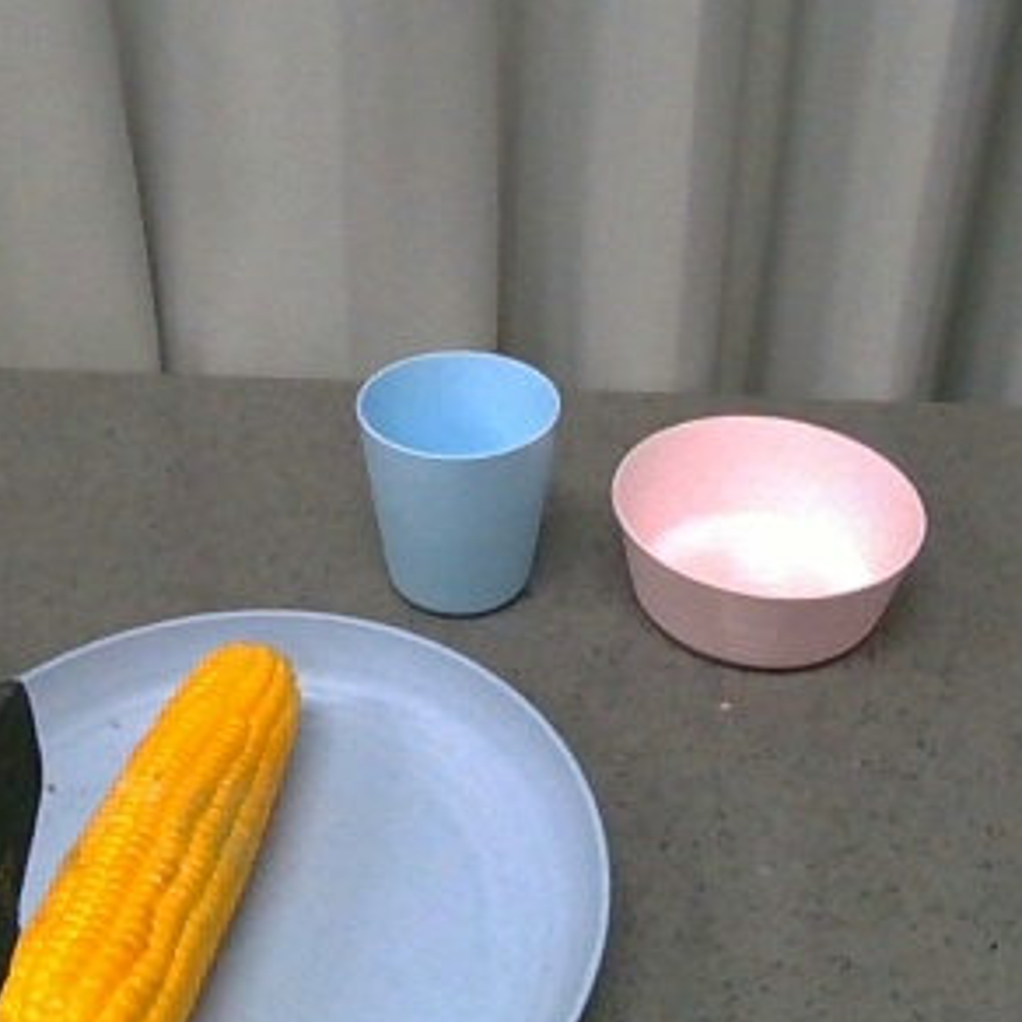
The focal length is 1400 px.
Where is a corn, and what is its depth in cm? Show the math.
Pixel: (148, 873)
Edge pixels: (79, 842), (232, 919)
Size in the image = √((232 − 79)² + (919 − 842)²) = 171 px
True size ≈ 4.8 cm
Distance = focal length × true size ÷ size in the image = 1400 × 4.8 ÷ 171 = 39.3 cm
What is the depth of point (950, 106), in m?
0.630
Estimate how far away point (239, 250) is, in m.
0.686
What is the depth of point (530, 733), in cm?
45.6
